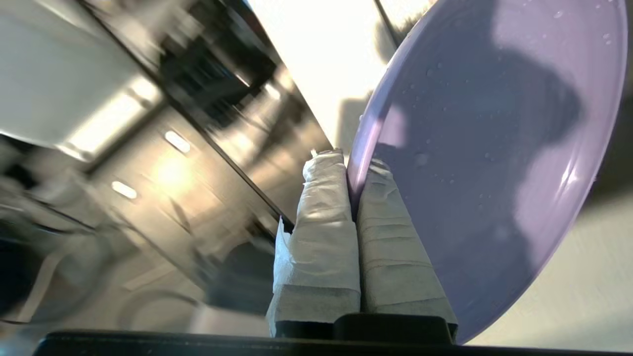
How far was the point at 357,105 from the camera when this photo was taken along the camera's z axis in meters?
0.320

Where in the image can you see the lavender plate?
(494,149)
